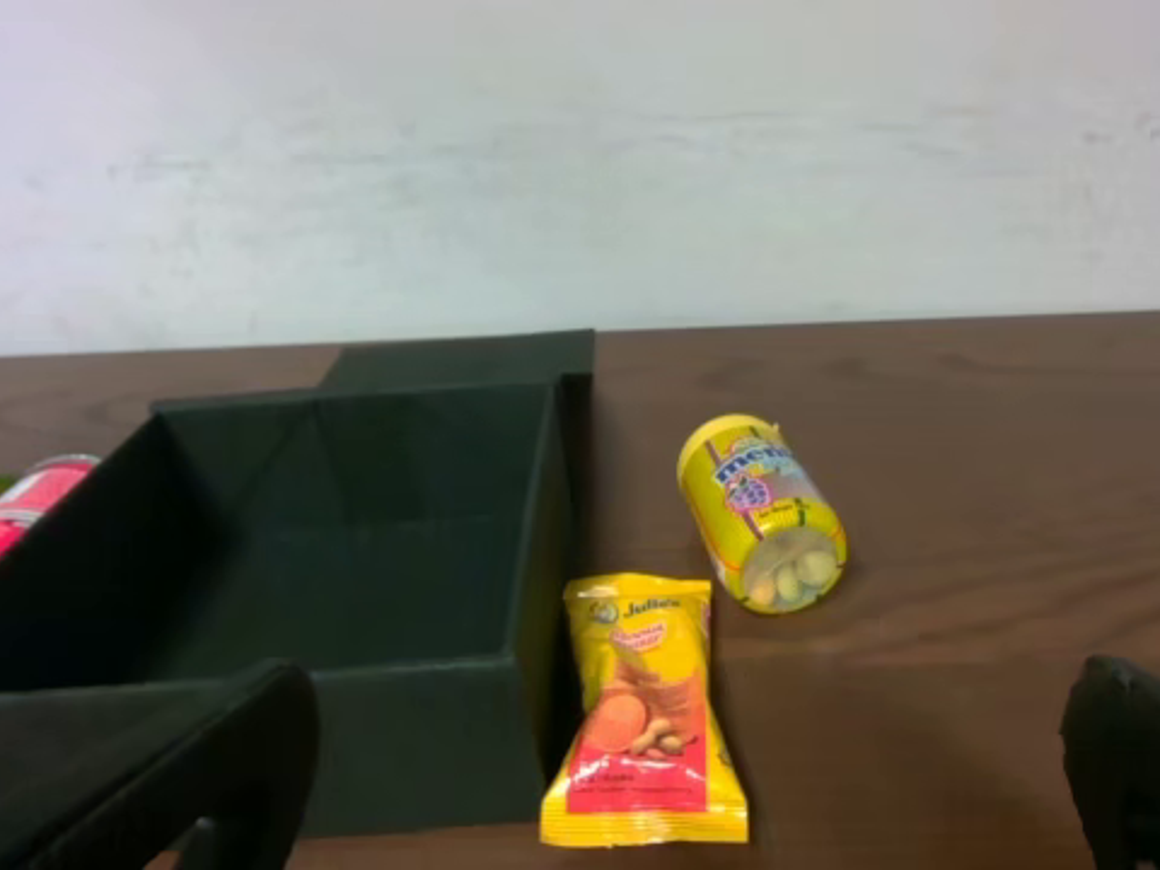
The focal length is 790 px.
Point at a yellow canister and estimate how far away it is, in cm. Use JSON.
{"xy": [769, 523], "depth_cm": 31.2}
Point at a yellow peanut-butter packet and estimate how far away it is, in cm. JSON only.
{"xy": [646, 789], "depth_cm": 24.9}
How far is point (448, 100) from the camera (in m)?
0.540
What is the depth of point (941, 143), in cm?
54.1
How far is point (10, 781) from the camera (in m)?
0.228
